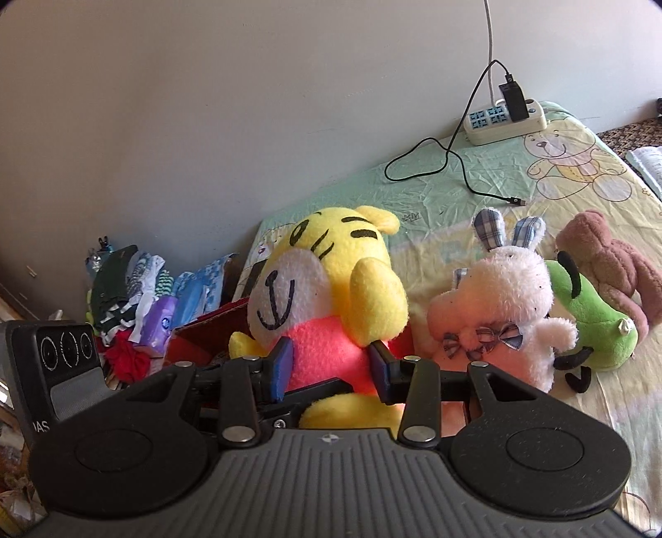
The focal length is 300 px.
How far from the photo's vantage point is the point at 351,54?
1.593 feet

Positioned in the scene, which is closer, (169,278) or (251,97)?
(251,97)

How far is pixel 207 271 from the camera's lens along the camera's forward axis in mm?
787

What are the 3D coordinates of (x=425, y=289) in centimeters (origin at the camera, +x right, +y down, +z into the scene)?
(11.9, 2.7, 38.0)

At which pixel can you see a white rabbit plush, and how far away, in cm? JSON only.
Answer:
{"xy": [497, 306], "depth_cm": 19.5}

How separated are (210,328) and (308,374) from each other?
28.6 centimetres

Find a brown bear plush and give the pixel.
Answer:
(608, 265)

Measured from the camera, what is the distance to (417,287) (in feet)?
1.281

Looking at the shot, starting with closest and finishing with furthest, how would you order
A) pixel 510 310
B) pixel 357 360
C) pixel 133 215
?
1. pixel 357 360
2. pixel 510 310
3. pixel 133 215

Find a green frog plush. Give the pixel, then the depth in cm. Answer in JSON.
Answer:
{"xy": [592, 327], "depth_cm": 17.3}

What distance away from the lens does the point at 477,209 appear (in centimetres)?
41.6

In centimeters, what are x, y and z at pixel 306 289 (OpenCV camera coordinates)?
(-1.2, 1.0, 14.5)

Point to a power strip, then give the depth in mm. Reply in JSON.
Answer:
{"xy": [505, 120], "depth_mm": 461}

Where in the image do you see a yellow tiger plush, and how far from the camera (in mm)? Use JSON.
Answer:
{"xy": [331, 269], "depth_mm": 144}

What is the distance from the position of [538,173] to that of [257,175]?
1.950 feet

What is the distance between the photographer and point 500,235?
0.798 feet

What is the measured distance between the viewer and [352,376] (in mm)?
125

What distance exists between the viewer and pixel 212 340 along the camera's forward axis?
0.393 metres

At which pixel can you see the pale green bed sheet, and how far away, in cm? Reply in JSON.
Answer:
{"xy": [455, 195], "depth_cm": 46.2}

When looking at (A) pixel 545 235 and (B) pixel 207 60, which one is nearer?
(A) pixel 545 235

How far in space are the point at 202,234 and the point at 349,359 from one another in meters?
0.832

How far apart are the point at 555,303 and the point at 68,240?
144.2 centimetres

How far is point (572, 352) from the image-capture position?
0.599 ft
